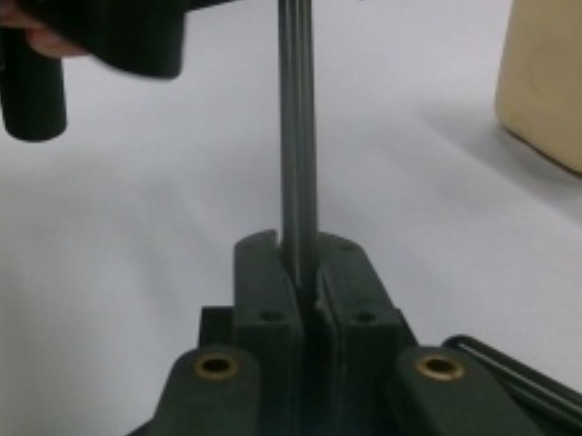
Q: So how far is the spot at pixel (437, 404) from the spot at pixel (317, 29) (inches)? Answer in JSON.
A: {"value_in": 16.5}
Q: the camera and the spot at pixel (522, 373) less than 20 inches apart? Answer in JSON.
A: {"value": true}
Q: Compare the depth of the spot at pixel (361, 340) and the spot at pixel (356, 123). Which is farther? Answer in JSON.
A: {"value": "spot at pixel (356, 123)"}
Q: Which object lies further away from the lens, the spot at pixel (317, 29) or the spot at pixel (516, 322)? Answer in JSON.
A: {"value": "spot at pixel (317, 29)"}
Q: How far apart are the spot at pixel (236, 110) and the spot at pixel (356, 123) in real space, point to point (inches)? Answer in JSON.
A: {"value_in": 3.1}
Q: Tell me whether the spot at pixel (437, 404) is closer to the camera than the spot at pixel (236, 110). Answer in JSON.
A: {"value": true}
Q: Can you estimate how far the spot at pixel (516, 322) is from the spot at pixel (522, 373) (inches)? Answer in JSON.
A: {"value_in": 1.4}
